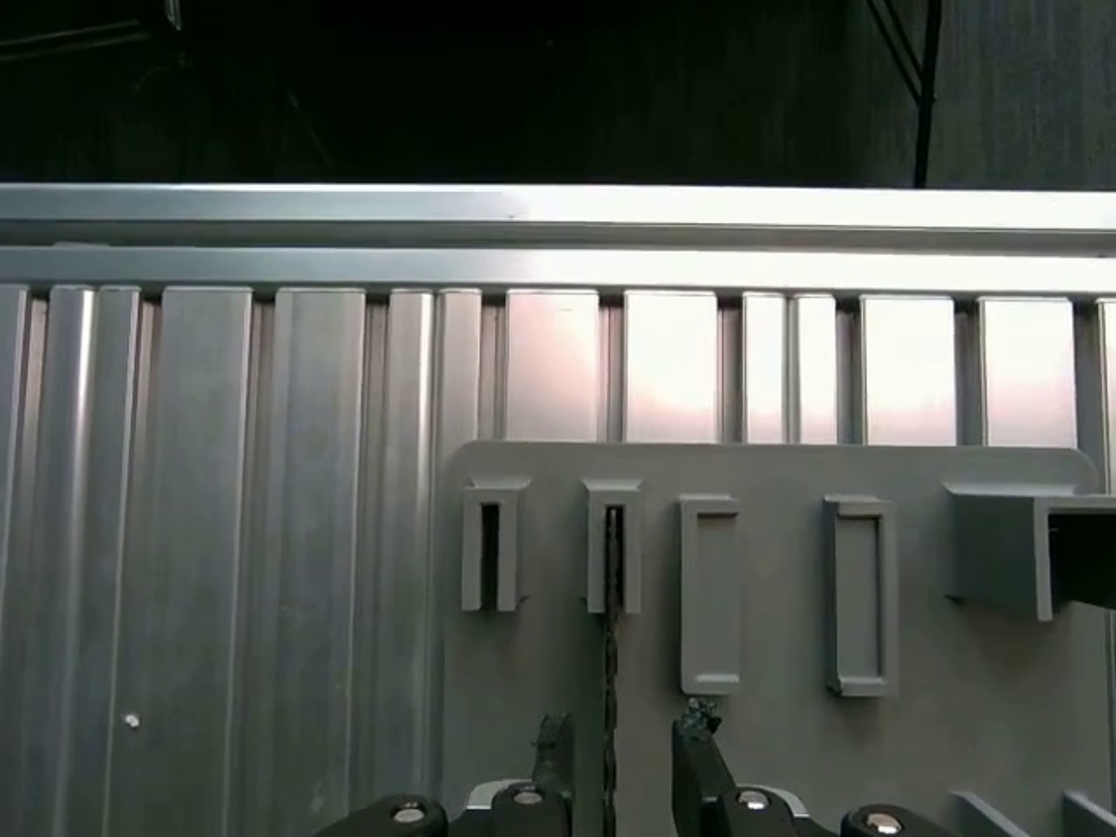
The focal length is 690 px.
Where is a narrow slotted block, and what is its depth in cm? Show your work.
Position in the image: (862, 567)
Endpoints: (861, 497), (861, 696)
Span in the image = 696 - 497 = 199 px
Actual span ~ 6.0 cm
Distance from the camera = focal length * actual span / span in the image = 690 * 6.0 / 199 = 20.8 cm
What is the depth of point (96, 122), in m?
1.075
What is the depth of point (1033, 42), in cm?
104.3
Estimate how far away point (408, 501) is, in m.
0.229
